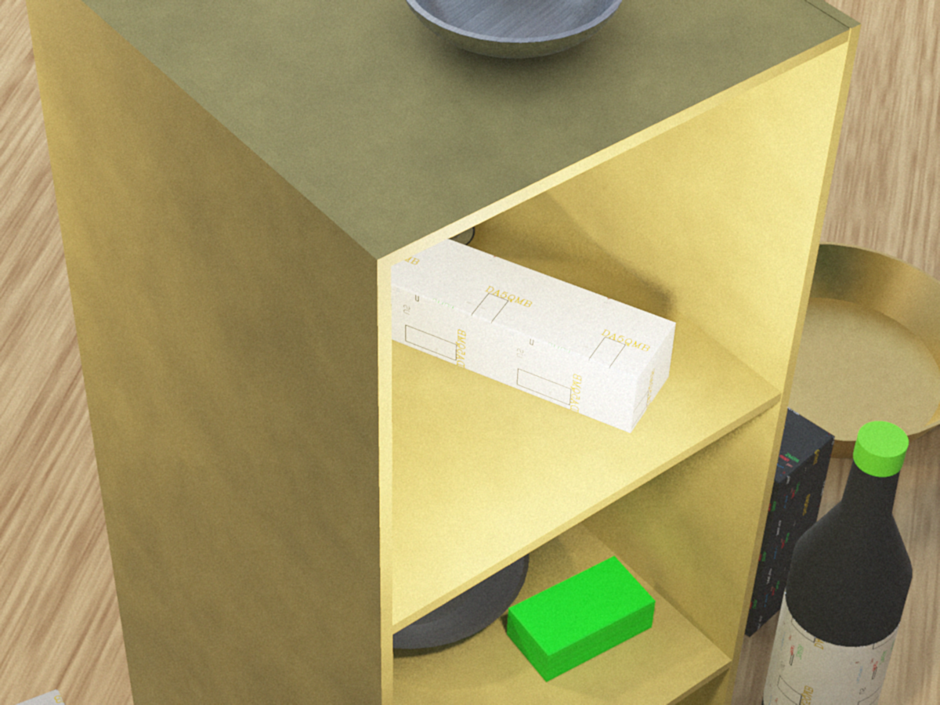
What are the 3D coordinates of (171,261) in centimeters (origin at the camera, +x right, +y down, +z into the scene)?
(-13.5, -4.1, 89.1)

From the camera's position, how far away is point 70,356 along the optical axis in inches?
64.69

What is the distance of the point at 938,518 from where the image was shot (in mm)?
1535

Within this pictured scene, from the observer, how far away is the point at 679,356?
3.327 feet

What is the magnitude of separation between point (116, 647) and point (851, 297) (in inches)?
27.64

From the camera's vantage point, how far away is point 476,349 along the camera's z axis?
990 millimetres

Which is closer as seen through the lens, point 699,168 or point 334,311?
point 334,311

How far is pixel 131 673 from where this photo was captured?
48.69 inches

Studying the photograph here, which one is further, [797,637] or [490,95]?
[797,637]

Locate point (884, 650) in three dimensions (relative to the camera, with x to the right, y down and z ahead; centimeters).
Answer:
(26.7, 19.2, 126.9)

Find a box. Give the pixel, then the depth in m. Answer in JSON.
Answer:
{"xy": [532, 331], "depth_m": 0.968}

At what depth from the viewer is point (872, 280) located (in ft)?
5.581

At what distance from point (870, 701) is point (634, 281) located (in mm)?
408

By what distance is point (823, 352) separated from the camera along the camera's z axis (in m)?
1.664

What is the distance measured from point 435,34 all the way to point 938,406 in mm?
918

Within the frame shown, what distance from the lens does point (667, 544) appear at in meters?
1.150

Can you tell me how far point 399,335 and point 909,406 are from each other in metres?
0.727

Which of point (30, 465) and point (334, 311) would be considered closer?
point (334, 311)

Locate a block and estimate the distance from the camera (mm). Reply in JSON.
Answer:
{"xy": [580, 618], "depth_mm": 1134}
